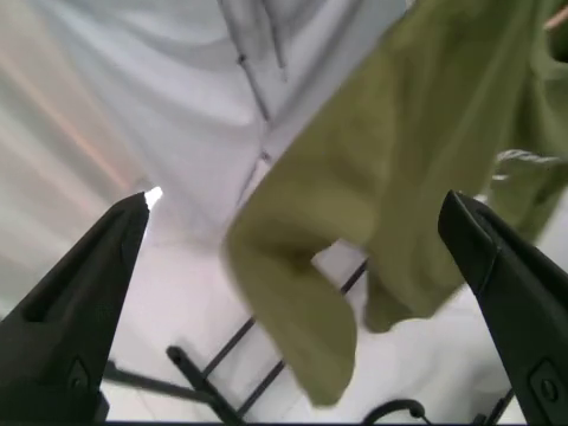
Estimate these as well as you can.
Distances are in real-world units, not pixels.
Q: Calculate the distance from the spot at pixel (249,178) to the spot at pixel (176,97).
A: about 0.182 meters
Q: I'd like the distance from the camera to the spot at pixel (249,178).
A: about 0.617 meters
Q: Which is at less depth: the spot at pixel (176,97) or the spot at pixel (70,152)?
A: the spot at pixel (176,97)
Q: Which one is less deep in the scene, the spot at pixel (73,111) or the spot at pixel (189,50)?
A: the spot at pixel (189,50)
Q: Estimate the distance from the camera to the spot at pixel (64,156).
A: about 1.053 meters
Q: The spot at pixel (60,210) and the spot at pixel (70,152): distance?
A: about 0.197 meters
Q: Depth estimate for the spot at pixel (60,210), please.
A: about 1.139 meters
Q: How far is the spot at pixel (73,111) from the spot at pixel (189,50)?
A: about 0.747 meters
